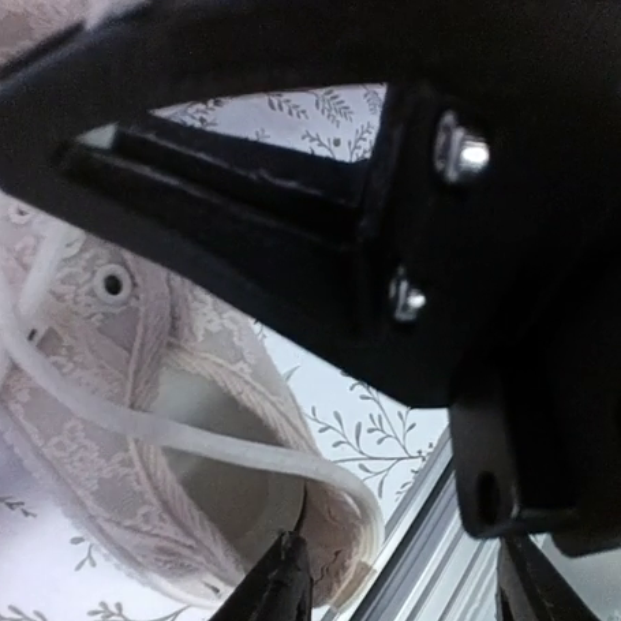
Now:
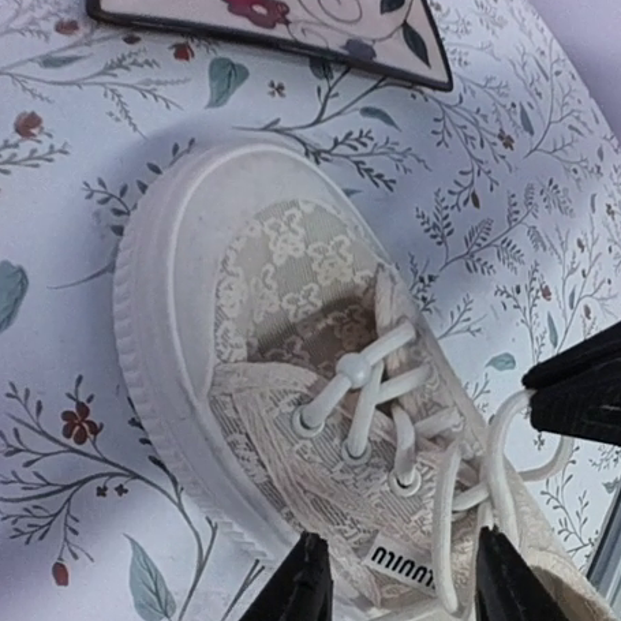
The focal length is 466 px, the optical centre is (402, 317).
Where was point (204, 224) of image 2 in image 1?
out of view
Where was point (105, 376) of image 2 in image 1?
out of view
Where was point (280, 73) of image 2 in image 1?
out of view
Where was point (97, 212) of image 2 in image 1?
out of view
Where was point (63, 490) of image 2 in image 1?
out of view
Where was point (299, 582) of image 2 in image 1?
on the gripper
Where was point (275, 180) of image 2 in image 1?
out of view
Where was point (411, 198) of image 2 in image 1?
hidden
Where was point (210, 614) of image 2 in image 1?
out of view
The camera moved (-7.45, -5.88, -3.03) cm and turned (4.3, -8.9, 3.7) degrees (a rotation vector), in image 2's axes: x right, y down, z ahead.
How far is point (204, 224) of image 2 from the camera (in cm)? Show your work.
In image 1: out of view, so can't triangulate
Depth by eye ≈ 11.3 cm
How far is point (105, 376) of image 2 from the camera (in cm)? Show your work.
In image 1: out of view, so can't triangulate
Depth by eye ≈ 13.0 cm
